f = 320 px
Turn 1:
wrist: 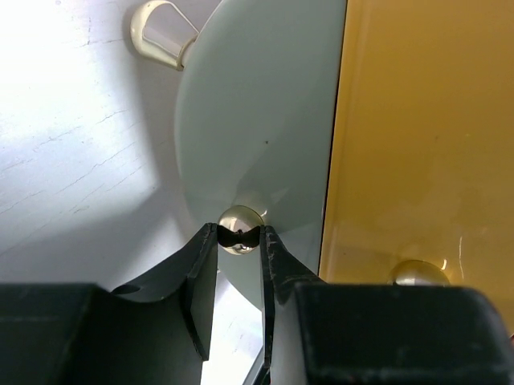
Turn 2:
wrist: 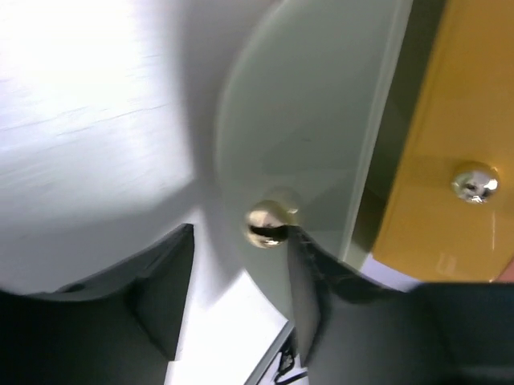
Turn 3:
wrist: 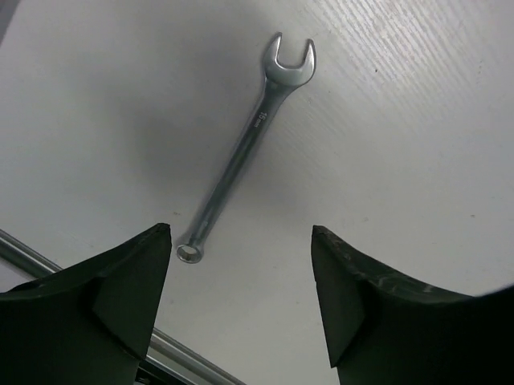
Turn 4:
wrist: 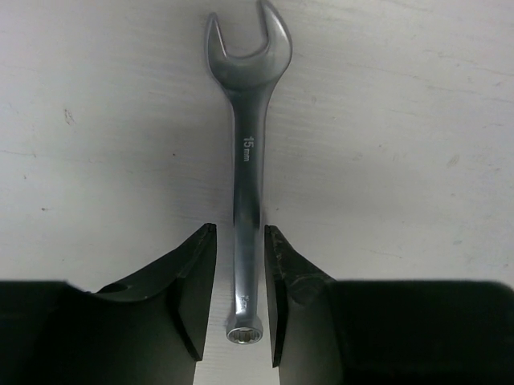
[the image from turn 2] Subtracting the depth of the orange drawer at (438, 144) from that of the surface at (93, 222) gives -44 mm.
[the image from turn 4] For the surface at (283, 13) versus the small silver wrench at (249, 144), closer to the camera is the surface at (283, 13).
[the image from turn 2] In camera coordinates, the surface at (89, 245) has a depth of 138 mm.
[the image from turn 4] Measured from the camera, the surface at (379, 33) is 112 mm away.
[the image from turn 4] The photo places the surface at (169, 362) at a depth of 73 mm.
